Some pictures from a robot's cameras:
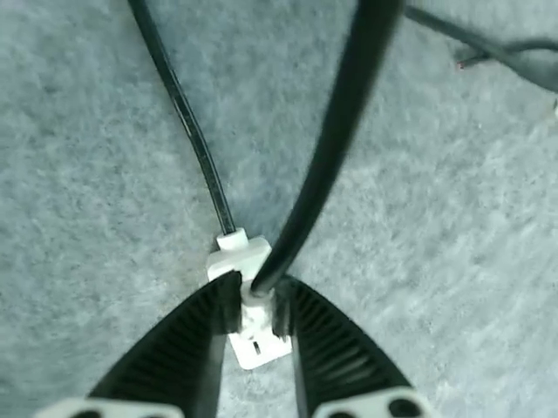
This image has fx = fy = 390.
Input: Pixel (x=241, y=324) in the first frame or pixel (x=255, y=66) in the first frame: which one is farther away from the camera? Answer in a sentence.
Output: Pixel (x=255, y=66) in the first frame is further away.
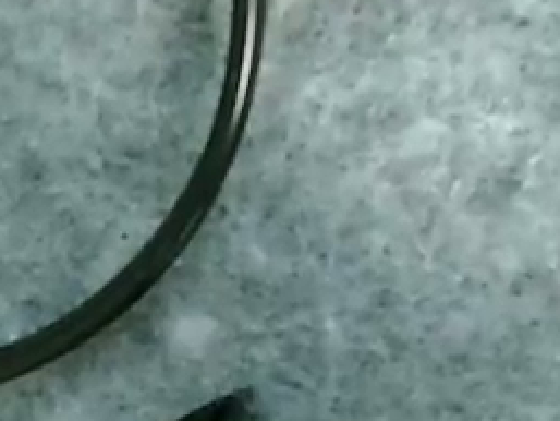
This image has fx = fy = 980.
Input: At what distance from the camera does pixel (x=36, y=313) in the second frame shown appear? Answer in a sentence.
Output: Its depth is about 0.130 m.
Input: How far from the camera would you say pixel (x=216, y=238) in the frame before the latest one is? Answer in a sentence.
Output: It's roughly 0.160 m from the lens.
